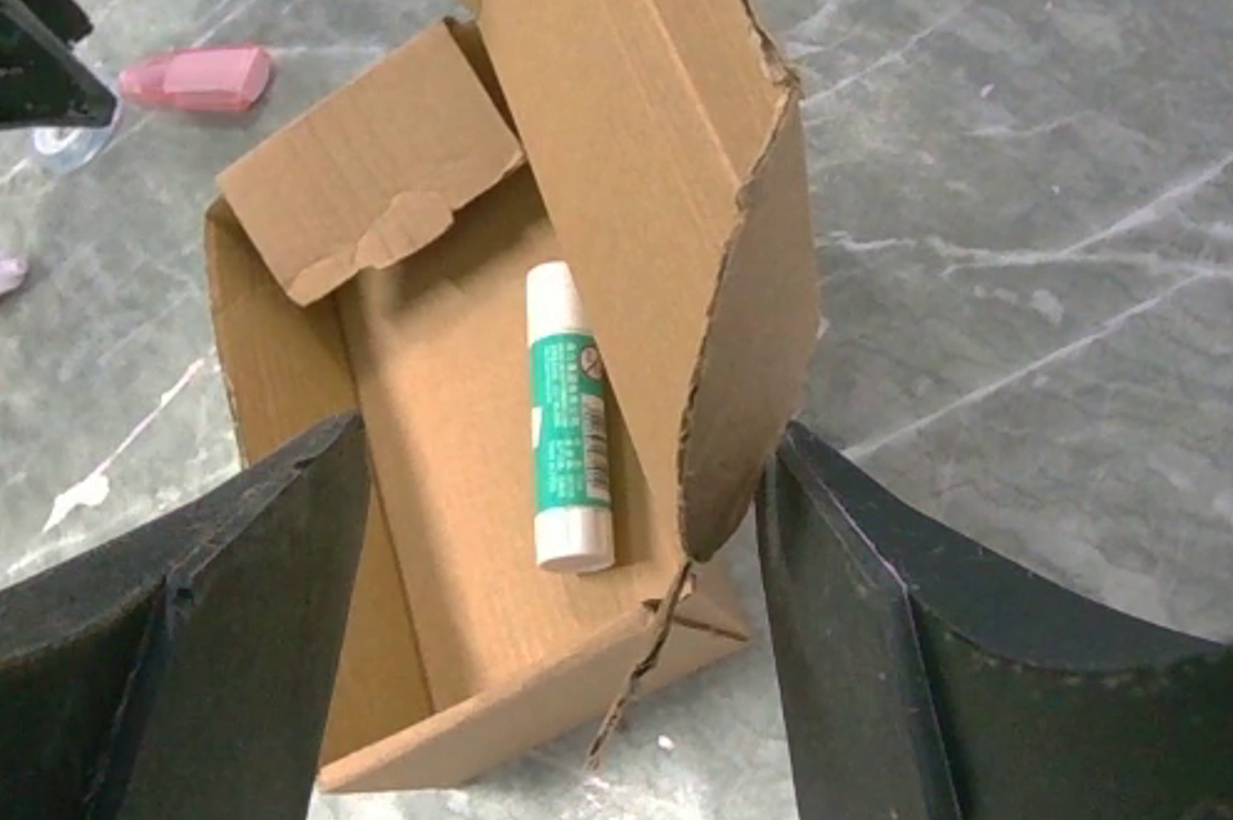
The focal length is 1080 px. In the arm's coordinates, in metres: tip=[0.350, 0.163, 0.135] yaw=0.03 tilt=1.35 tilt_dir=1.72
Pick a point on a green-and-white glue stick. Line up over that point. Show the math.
Green-and-white glue stick: at (570, 428)
Spot straight below the gripper: (829, 604)
Gap right in the image ~ -0.058 m
Gap up in the image ~ 0.045 m
Image right, in the arm's axes = (cos(yaw), sin(yaw)) = (cos(0.03), sin(0.03)) = (1.000, 0.030)
Image up, in the arm's axes = (-sin(yaw), cos(yaw)) = (-0.030, 1.000)
Move = gap right * image right + gap up * image up = -0.058 * (1.000, 0.030) + 0.045 * (-0.030, 1.000) = (-0.059, 0.043) m
New position = tip + move = (0.350, 0.163) + (-0.059, 0.043) = (0.291, 0.206) m
Length of the move = sqrt((-0.059)**2 + 0.043**2) = 0.073 m
Lined up already (within 0.02 m)? 0.073 >= 0.02, so no
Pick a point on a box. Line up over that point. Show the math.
Box: at (413, 542)
Spot straight below the gripper: (829, 604)
Gap right in the image ~ -0.121 m
Gap up in the image ~ 0.028 m
Image right, in the arm's axes = (cos(yaw), sin(yaw)) = (cos(0.03), sin(0.03)) = (1.000, 0.030)
Image up, in the arm's axes = (-sin(yaw), cos(yaw)) = (-0.030, 1.000)
Move = gap right * image right + gap up * image up = -0.121 * (1.000, 0.030) + 0.028 * (-0.030, 1.000) = (-0.122, 0.024) m
New position = tip + move = (0.350, 0.163) + (-0.122, 0.024) = (0.228, 0.187) m
Length of the move = sqrt((-0.122)**2 + 0.024**2) = 0.124 m
Lined up already (within 0.02 m)? 0.124 >= 0.02, so no
